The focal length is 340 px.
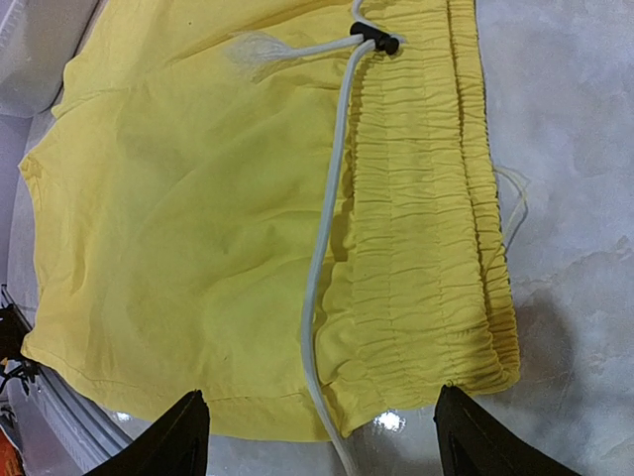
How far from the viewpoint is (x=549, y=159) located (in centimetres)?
12.0

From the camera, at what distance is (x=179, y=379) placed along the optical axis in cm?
16.8

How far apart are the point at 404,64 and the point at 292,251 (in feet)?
0.319

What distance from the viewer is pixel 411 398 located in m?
0.121

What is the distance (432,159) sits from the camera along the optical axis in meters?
0.132

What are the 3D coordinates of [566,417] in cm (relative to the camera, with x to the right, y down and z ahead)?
(10.7, 7.9, 10.4)

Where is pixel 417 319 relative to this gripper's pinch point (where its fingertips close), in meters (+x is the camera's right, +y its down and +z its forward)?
(0.035, -0.023, 0.024)

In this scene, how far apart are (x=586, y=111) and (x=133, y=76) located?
1.136ft

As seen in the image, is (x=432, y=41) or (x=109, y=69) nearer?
(x=432, y=41)

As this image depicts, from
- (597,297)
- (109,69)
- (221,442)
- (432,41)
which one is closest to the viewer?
(597,297)

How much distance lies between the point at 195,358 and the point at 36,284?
0.404m

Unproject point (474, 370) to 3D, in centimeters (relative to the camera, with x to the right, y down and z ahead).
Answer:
(5.7, 4.9, 10.8)

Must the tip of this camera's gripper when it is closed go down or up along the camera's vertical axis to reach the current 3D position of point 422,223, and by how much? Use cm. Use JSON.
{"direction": "up", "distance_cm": 5.8}

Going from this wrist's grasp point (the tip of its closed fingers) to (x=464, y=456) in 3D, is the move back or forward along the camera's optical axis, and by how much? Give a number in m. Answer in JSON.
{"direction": "back", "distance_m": 0.018}

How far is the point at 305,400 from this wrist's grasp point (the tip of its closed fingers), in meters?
0.050

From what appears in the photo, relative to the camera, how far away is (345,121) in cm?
13.0

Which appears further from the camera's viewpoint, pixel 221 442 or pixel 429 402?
pixel 221 442

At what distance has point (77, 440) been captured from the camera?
28.8cm

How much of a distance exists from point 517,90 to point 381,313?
118mm

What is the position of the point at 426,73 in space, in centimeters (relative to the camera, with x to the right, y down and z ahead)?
(4.6, -7.0, 12.9)

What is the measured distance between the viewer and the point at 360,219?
13.8 centimetres

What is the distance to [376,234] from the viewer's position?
0.441 ft

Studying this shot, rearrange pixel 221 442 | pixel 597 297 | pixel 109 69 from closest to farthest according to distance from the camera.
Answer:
pixel 597 297 < pixel 221 442 < pixel 109 69

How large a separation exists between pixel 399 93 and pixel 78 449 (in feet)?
1.603

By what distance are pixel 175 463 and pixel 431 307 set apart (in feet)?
0.318

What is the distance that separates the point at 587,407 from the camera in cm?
10.1

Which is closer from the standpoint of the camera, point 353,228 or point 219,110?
point 353,228
